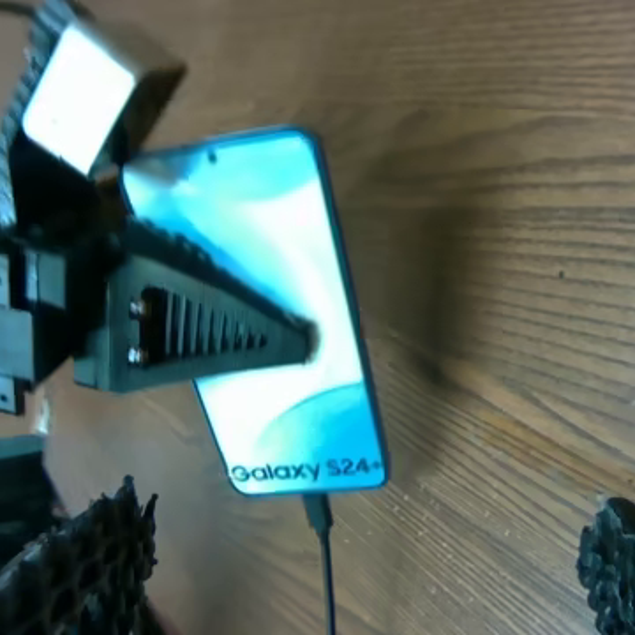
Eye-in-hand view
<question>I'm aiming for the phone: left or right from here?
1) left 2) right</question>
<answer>1)</answer>
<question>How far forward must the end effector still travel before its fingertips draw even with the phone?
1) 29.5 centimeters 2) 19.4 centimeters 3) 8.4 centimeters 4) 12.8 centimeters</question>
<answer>4)</answer>
